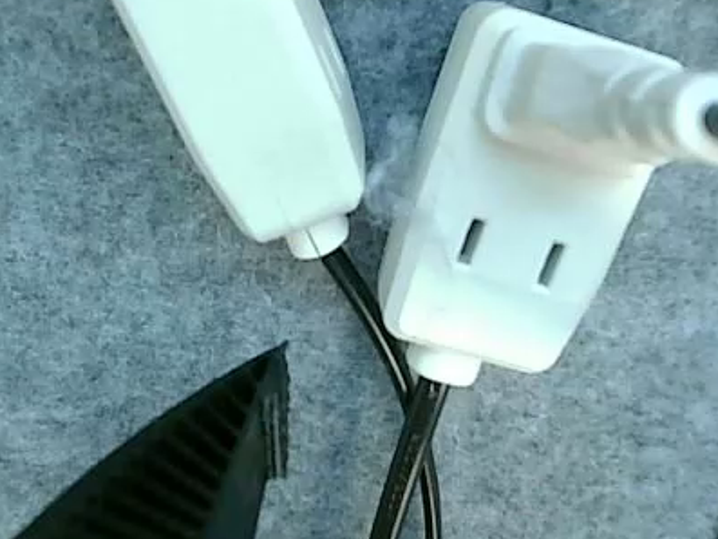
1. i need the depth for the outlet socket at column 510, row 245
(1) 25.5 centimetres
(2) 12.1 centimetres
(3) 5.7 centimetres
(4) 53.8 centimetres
2
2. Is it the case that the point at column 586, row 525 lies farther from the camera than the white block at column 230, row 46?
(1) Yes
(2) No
1
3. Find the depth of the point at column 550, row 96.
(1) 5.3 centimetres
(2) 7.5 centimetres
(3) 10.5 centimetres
3
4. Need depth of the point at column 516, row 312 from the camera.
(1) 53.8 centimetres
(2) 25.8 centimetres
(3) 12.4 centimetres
3
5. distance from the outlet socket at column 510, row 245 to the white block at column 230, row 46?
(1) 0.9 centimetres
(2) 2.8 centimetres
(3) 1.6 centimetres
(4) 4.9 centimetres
4
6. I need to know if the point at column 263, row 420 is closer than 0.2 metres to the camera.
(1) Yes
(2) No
1
